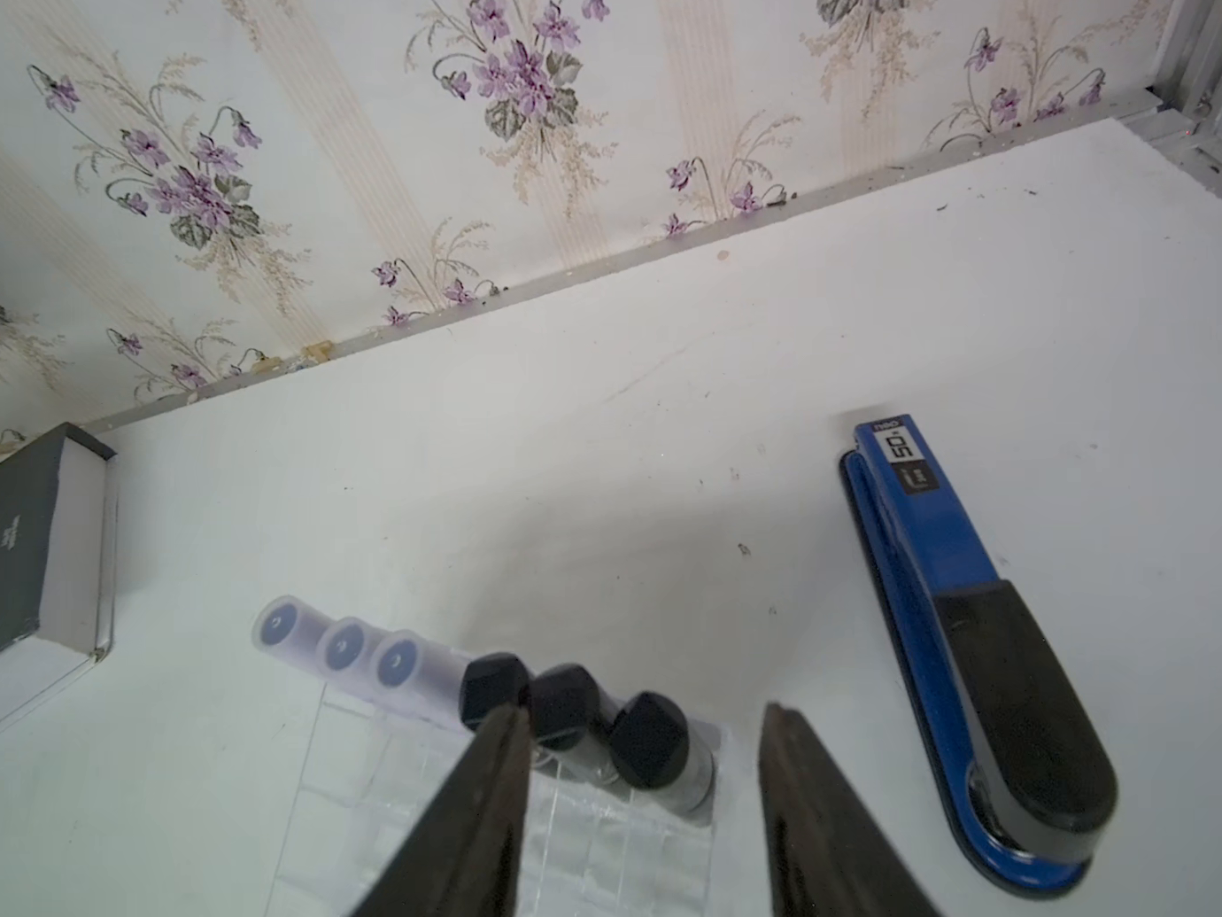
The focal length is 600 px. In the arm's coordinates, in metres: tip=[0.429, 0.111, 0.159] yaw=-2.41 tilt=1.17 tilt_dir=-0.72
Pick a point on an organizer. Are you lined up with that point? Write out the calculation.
Organizer: pixel (607, 867)
Going straight down, the gripper lands at: (749, 846)
Error right in the image: about -0.053 m
Error up in the image: about -0.005 m
Image right, in the arm's axes = (cos(yaw), sin(yaw)) = (cos(-2.41), sin(-2.41)) = (-0.744, -0.668)
Image up, in the arm's axes = (-sin(yaw), cos(yaw)) = (0.668, -0.744)
Move = error right * image right + error up * image up = -0.053 * (-0.744, -0.668) + (-0.005) * (0.668, -0.744) = (0.036, 0.039) m
New position = tip + move = (0.429, 0.111) + (0.036, 0.039) = (0.465, 0.150) m
Distance to move = sqrt(0.036^2 + 0.039^2) = 0.053 m
Lined up (within 0.02 m)? 0.053 >= 0.02, so no
